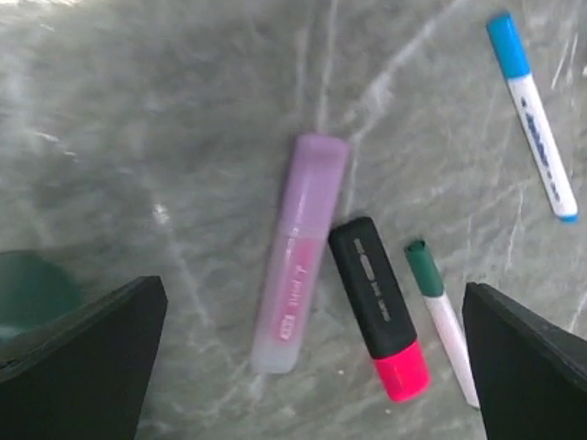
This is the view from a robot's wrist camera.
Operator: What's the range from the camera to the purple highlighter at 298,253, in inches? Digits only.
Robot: 10.1
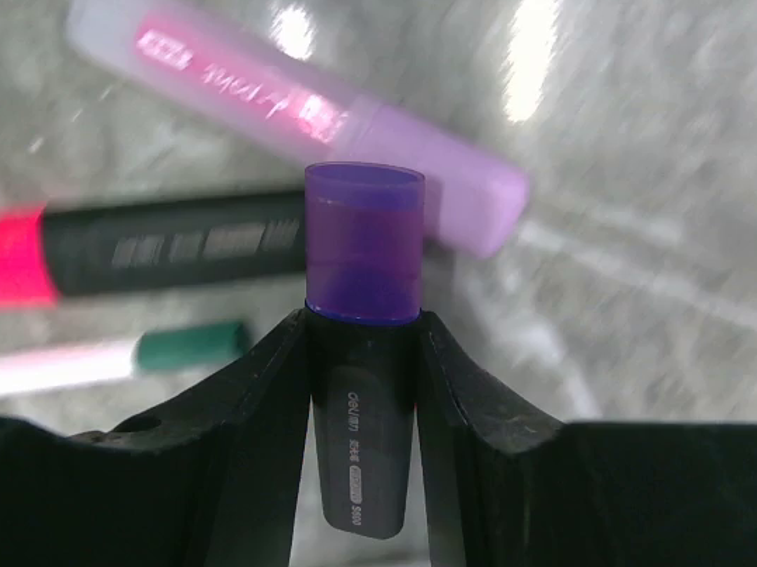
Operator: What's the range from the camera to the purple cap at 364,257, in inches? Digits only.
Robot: 4.6
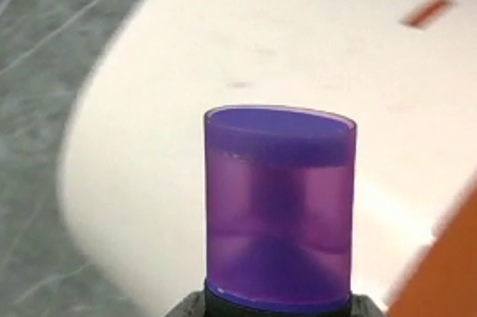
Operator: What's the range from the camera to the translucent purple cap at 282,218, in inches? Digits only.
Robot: 4.7
